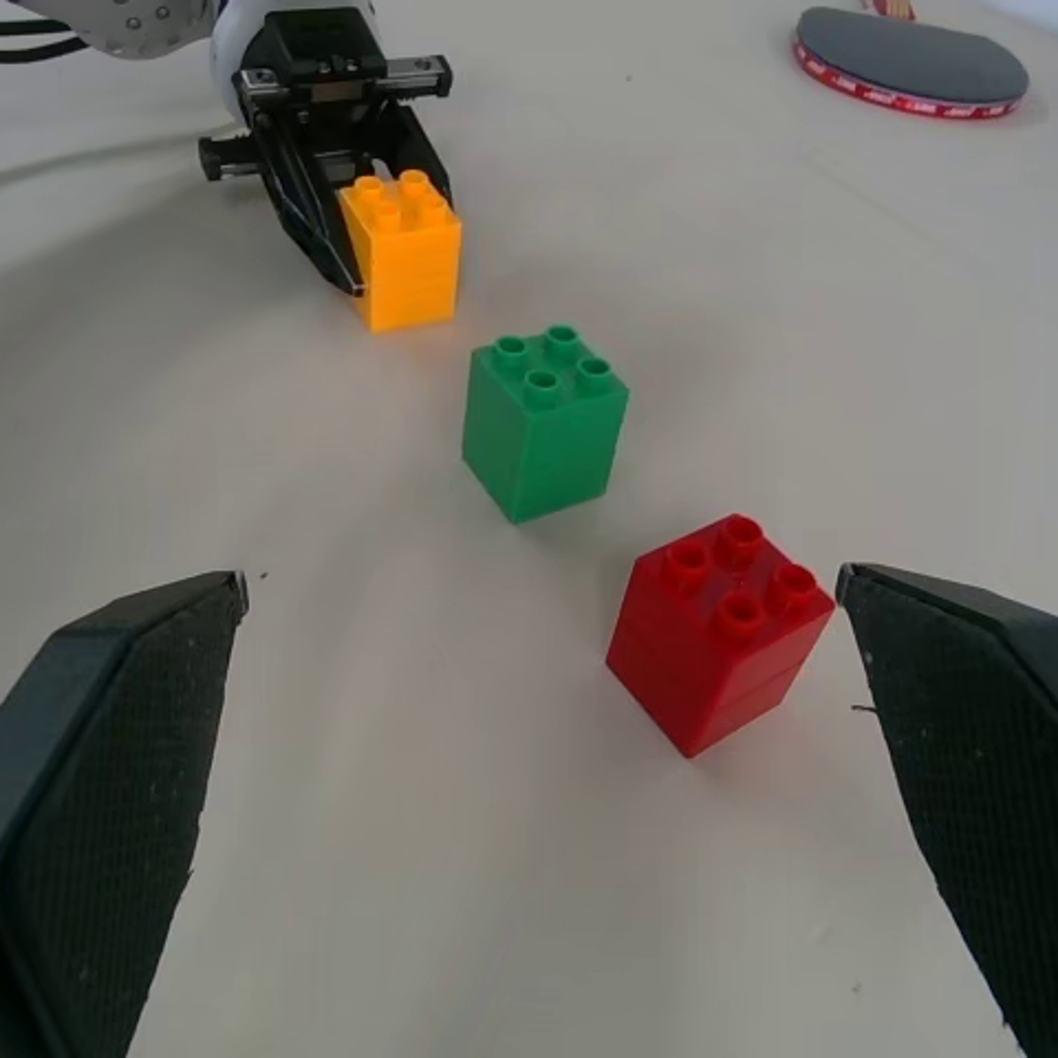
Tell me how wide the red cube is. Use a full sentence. The width of the red cube is 0.048 metres.
